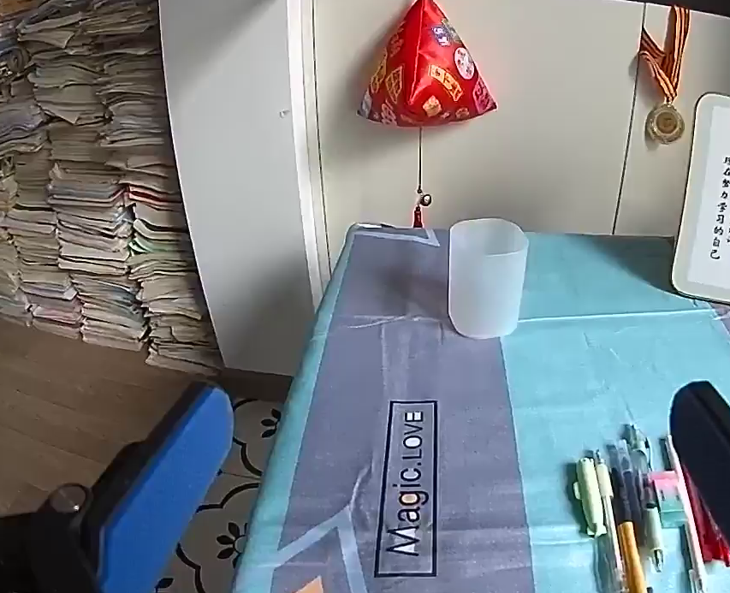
How far back from the lens is pixel (x=373, y=222)? 92.6 centimetres
From where this photo was taken, how far away is pixel (x=603, y=382)? 42.8 centimetres
So how far away from us is pixel (x=335, y=477) in this picture? 37.2 centimetres
Camera-to-pixel (x=560, y=584) range? 28.3 centimetres
